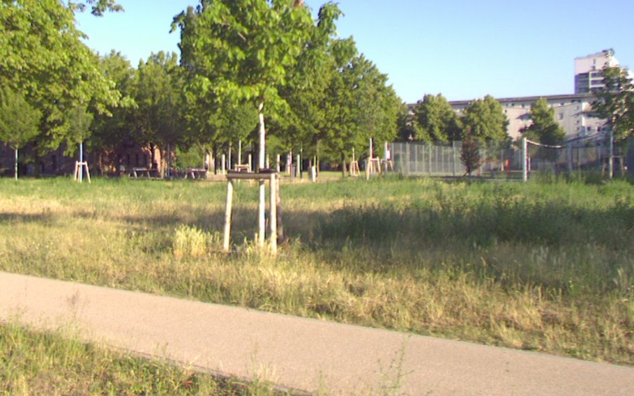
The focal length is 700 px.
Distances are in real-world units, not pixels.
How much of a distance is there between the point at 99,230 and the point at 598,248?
8.86 m

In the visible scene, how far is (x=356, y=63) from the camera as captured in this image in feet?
31.2

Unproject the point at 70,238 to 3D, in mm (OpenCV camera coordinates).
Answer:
(-4324, 714, 11750)

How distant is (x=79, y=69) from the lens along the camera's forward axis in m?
12.7

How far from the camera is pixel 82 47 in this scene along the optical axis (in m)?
14.2

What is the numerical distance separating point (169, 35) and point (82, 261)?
3369 millimetres

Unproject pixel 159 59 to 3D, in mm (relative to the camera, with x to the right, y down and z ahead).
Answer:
(-12553, -10754, 54007)

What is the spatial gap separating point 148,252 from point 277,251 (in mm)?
1887

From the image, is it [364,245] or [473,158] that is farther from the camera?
[473,158]

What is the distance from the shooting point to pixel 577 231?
1007 centimetres

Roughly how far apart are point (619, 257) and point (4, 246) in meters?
8.94

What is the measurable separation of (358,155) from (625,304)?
40.2 metres

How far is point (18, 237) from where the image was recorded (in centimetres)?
1187

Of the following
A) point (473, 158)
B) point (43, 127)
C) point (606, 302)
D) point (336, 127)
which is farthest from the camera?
point (473, 158)

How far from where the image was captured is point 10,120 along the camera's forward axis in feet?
137

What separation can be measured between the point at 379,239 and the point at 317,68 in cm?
318

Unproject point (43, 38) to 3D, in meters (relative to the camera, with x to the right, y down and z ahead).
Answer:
(-5.21, -2.97, 12.55)

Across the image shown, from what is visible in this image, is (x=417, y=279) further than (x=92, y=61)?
No

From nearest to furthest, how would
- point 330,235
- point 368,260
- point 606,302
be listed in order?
point 606,302 → point 368,260 → point 330,235

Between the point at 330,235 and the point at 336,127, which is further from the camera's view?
the point at 336,127

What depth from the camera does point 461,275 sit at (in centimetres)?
815

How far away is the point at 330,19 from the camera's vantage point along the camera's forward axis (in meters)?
9.17

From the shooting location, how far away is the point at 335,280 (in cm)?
806
